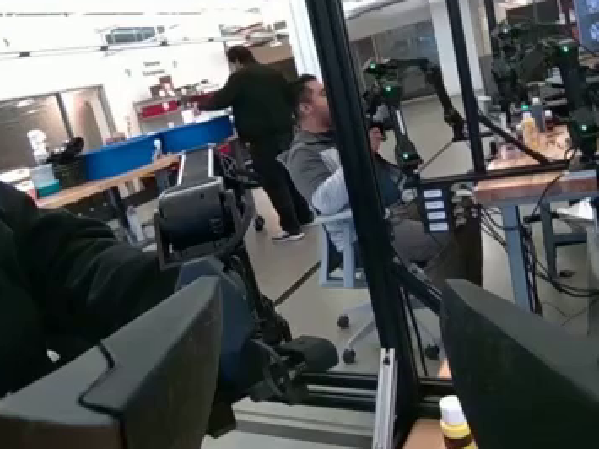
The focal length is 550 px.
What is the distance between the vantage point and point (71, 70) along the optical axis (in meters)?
4.998

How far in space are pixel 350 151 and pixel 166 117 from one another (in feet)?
15.936

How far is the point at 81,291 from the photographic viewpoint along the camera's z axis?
561 mm

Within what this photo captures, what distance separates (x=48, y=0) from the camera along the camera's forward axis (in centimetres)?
478.3

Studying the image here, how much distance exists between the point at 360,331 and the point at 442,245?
931mm

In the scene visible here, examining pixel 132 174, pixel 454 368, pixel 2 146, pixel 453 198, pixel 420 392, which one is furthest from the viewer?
pixel 2 146

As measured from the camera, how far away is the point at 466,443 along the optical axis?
636 mm

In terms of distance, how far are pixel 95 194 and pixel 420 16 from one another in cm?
347.9

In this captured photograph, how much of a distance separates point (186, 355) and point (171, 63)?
570.4 cm

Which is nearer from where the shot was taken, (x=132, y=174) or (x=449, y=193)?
(x=449, y=193)

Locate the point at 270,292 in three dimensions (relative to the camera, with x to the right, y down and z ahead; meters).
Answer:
(-0.202, 0.469, 3.809)

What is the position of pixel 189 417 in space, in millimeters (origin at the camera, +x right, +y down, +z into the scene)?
(-17, 29, 84)

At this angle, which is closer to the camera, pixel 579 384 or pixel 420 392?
pixel 579 384

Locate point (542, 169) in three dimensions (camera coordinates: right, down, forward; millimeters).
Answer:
(832, -189, 1892)

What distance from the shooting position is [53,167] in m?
3.607

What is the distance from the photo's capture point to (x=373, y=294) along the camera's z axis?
0.755 meters

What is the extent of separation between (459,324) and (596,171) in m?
1.873

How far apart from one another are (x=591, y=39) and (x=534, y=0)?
94.66 inches

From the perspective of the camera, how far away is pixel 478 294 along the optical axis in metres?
0.097

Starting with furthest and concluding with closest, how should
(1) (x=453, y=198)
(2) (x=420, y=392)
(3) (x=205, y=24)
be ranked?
(3) (x=205, y=24), (1) (x=453, y=198), (2) (x=420, y=392)

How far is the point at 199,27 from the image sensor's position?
547.2 centimetres

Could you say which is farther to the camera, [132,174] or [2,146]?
[2,146]

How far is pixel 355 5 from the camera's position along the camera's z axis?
5.102 m
